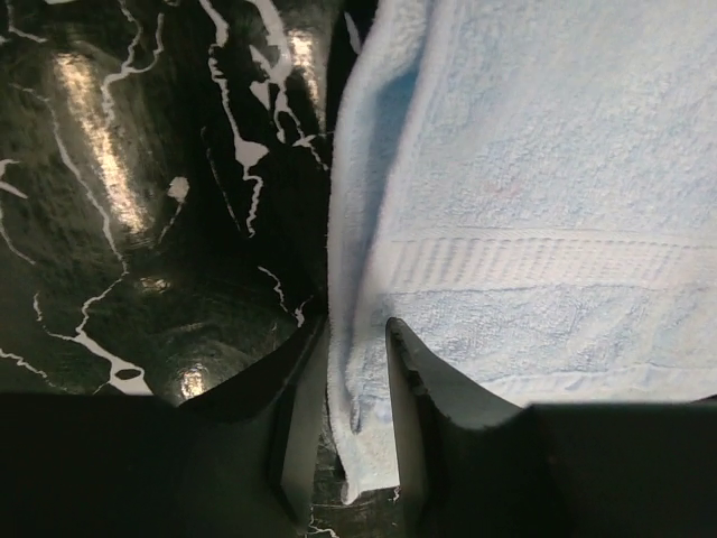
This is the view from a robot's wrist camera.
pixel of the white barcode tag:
not visible
towel (x, y):
<527, 201>
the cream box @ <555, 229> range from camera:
no cream box in this image
